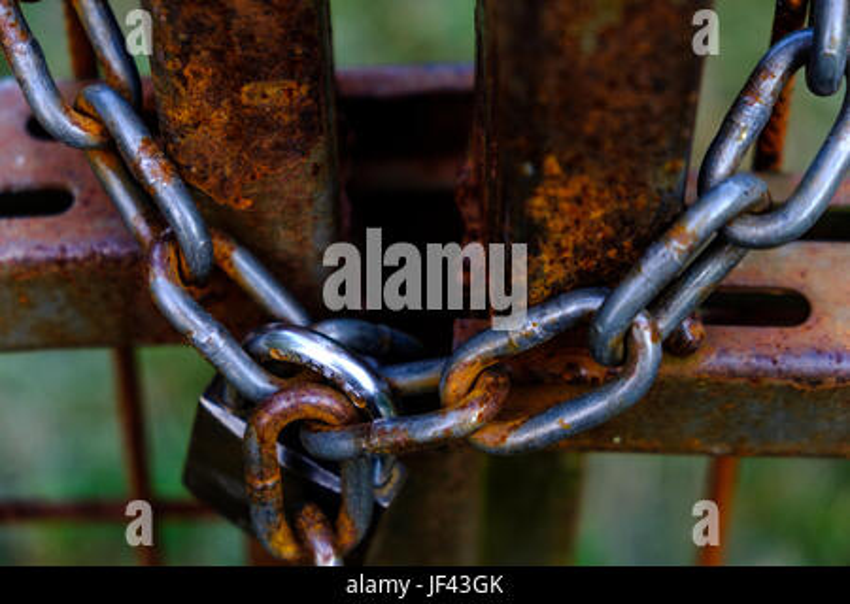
What is the real-world size of the chain loop seen at column 414, row 425 at its longest, in inches? 1.7 inches.
Checking: how far is the chain loop seen at column 414, row 425 from my camera right now, in inches? 12.6 inches.
